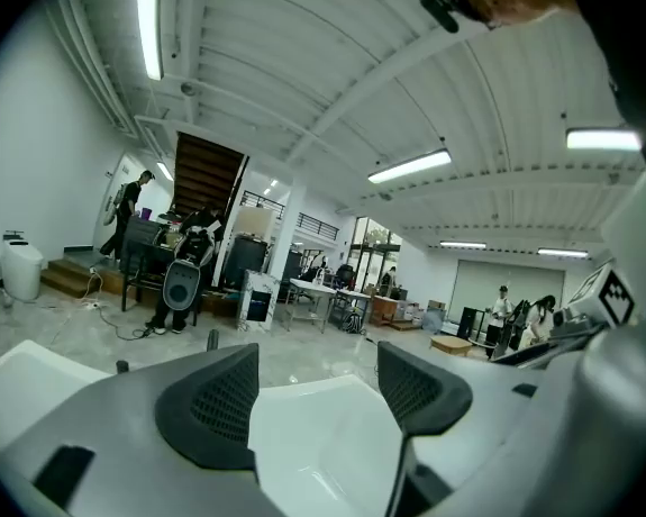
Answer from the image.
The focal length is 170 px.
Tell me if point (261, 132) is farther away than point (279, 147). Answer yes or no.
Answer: no
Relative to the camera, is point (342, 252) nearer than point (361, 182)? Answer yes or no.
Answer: no
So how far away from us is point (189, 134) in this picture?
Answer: about 2.01 m
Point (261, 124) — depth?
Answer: about 2.00 m
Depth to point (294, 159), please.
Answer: about 2.73 m
